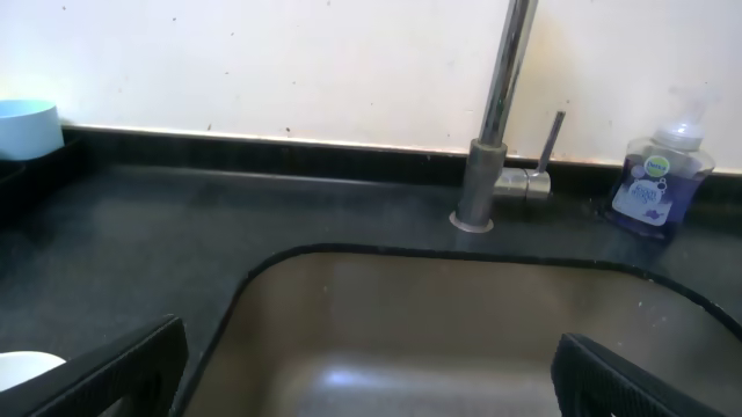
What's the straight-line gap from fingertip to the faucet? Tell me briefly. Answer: approx 32.3 centimetres
